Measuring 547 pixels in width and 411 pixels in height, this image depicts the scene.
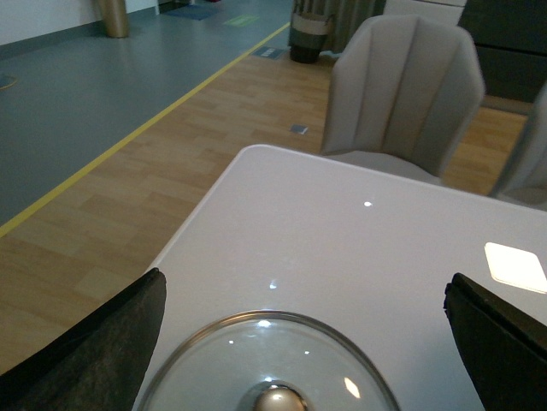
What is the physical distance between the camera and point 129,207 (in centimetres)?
164.1

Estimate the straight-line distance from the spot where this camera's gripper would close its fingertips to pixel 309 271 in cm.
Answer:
36.0

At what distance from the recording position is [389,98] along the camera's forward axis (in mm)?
1212

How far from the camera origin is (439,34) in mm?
1087

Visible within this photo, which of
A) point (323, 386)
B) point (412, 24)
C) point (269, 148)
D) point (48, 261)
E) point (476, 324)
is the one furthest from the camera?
point (48, 261)

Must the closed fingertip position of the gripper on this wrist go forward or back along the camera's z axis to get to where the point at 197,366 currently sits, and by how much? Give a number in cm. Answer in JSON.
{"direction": "forward", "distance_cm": 22.8}

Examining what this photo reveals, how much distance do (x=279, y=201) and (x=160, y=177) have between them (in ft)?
4.721

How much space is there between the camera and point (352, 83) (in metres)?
1.145

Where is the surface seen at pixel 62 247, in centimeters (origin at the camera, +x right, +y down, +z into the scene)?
(-88.3, 15.3, 142.2)

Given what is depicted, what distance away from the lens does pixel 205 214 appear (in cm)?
51.5

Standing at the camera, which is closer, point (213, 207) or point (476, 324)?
point (476, 324)

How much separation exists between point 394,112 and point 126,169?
1.413 m

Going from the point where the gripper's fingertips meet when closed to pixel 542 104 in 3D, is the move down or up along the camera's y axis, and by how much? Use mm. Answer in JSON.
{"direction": "up", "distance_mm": 337}

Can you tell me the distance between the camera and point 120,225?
1545mm

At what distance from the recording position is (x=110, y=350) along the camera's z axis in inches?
2.84

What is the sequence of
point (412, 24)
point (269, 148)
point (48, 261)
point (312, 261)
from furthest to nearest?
point (48, 261)
point (412, 24)
point (269, 148)
point (312, 261)

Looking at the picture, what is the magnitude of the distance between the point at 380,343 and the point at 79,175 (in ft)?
6.044

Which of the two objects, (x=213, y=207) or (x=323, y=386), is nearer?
(x=323, y=386)

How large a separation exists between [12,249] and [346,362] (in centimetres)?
155.1

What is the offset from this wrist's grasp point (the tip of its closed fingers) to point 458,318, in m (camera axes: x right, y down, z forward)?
(0.042, 0.008, -0.009)

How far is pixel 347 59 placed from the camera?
1.099 meters

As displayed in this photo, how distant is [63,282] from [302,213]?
3.796 ft

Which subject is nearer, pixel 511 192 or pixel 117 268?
pixel 511 192

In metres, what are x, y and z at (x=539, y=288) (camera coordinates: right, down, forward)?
(0.371, 0.109, 0.470)

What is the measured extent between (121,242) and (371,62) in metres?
1.218

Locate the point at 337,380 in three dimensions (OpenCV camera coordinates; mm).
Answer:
(63, 168, 335)

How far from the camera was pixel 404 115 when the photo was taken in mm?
1219
